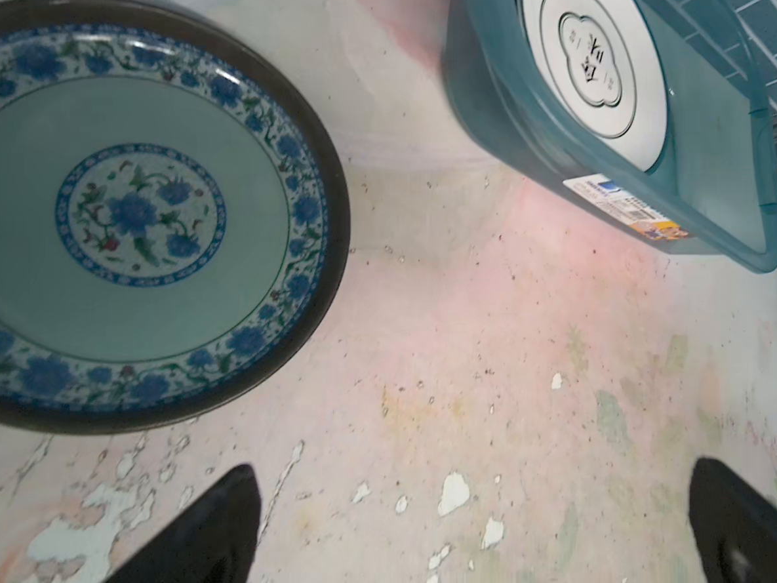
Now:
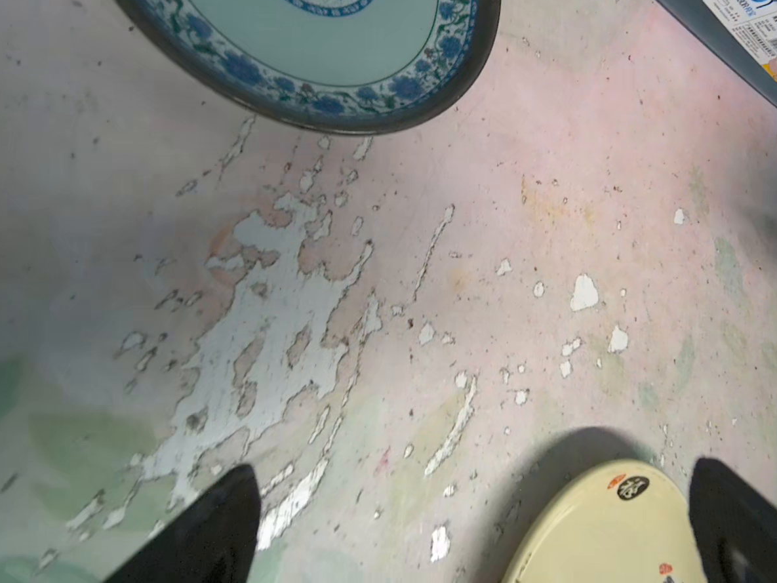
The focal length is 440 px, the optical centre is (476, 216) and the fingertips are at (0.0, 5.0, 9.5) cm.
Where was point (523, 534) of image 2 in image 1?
out of view
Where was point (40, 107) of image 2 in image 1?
out of view
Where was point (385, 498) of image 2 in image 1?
out of view
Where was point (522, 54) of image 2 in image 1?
[384, 263]
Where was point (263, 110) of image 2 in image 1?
[61, 428]
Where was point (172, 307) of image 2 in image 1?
out of view
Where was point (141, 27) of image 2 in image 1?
out of view
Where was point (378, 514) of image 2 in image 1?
out of view
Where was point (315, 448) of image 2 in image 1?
out of view
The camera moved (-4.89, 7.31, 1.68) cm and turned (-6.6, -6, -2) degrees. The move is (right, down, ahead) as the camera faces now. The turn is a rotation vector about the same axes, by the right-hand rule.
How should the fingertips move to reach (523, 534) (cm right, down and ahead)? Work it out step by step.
Same point in image 1: out of view, so can't triangulate
Depth by eye: about 19.9 cm
Right of the camera: about 2.2 cm
Down from the camera: about 13.4 cm
From the fingertips = (right, down, depth) - fingertips = (2.2, 13.4, 19.9) - (0.0, 5.0, 9.5) = (2.2, 8.4, 10.4) cm
Is that point where the fingertips would close? no
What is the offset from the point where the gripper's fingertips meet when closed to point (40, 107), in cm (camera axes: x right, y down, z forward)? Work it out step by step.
Same point in image 1: out of view, so can't triangulate
Depth by eye: about 12.3 cm
Right of the camera = (x - centre x) * depth / focal length = (40 - 476) * 12.3 / 440 = -12.2 cm
Down from the camera = (y - centre y) * depth / focal length = (107 - 216) * 12.3 / 440 = -3.0 cm
From the fingertips = (right, down, depth) - fingertips = (-12.2, -3.0, 12.3) - (0.0, 5.0, 9.5) = (-12.2, -8.0, 2.8) cm
Is that point where the fingertips would close? no
